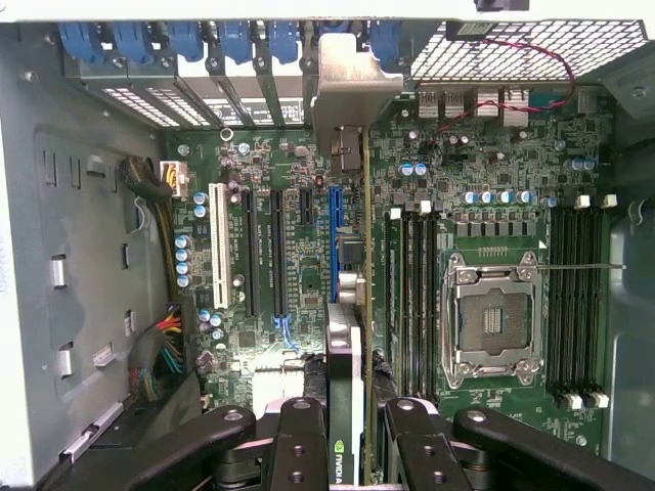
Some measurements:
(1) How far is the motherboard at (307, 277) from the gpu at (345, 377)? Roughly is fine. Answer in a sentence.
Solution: My estimate is 16 centimeters.
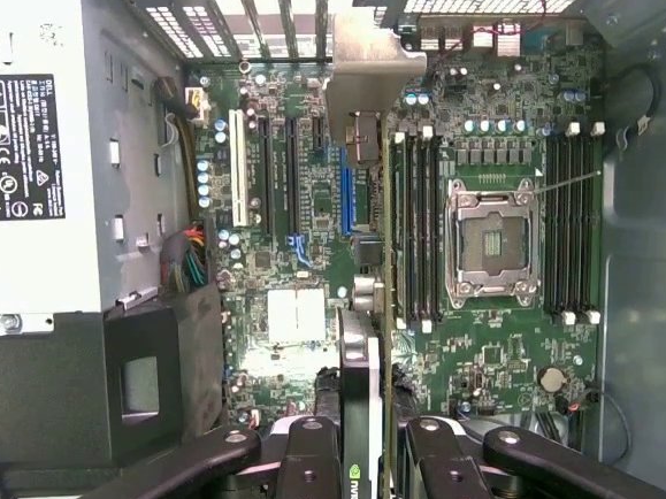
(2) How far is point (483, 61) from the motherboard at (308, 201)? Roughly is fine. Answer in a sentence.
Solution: My estimate is 17 centimeters.
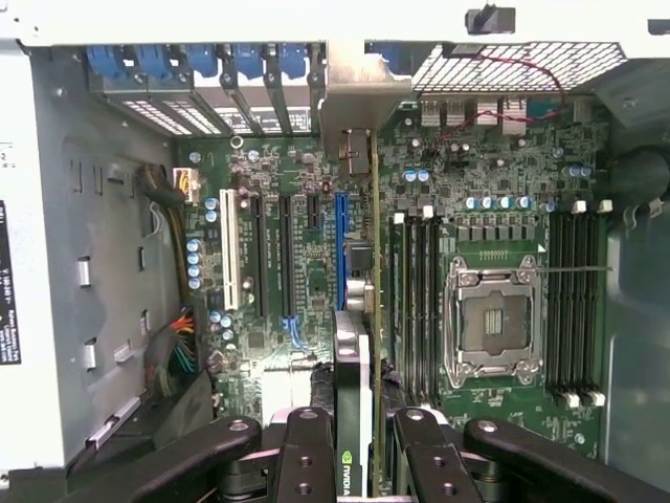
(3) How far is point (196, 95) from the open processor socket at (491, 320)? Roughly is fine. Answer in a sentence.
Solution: My estimate is 26 centimeters.
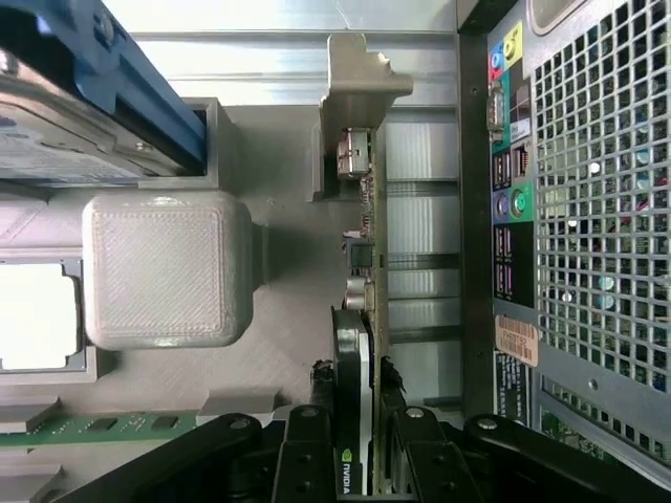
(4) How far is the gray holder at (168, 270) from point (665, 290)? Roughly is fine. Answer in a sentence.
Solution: My estimate is 12 centimeters.
